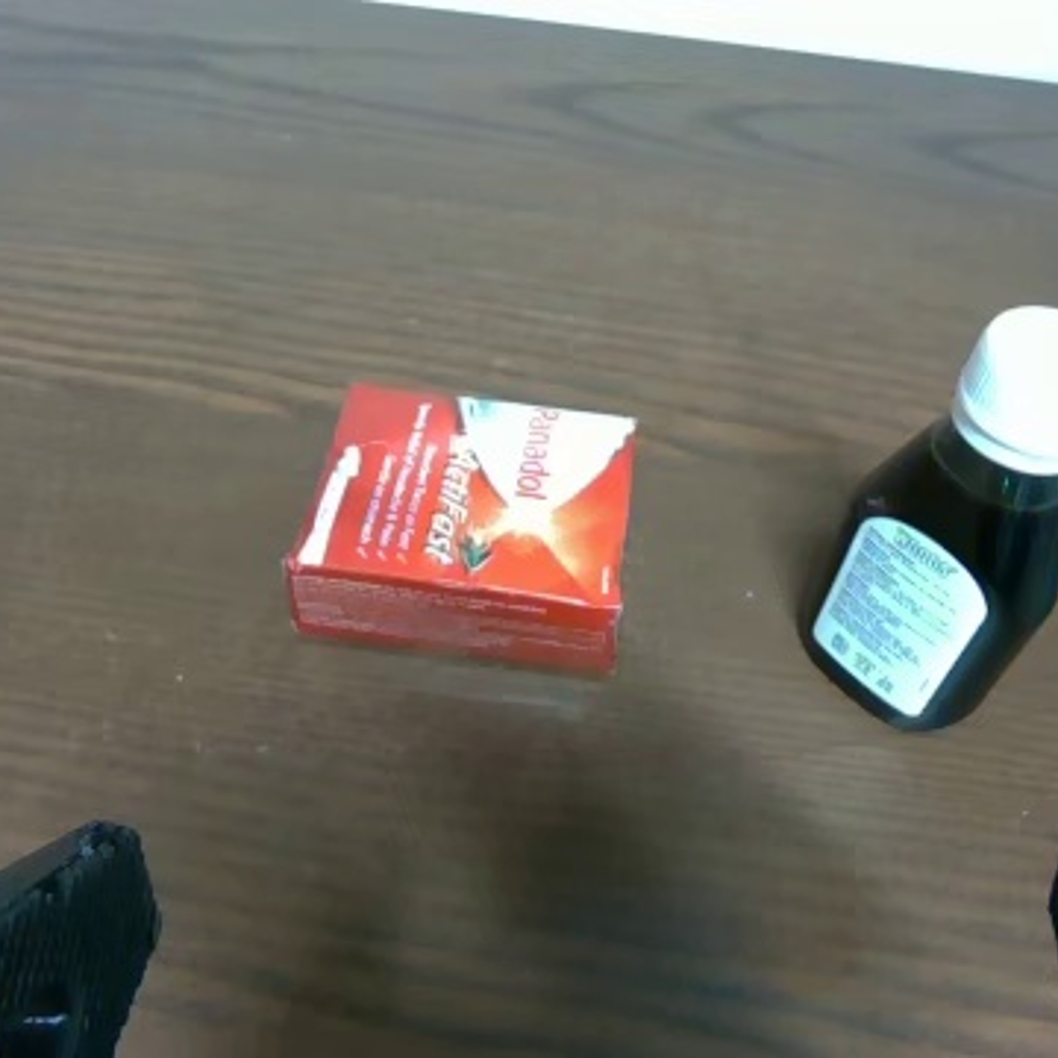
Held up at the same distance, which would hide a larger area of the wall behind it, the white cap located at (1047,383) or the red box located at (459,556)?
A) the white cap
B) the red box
B) the red box
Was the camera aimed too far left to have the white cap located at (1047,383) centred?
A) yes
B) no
A) yes
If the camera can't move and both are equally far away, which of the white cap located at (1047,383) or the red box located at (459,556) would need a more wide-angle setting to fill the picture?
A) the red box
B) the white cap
A) the red box
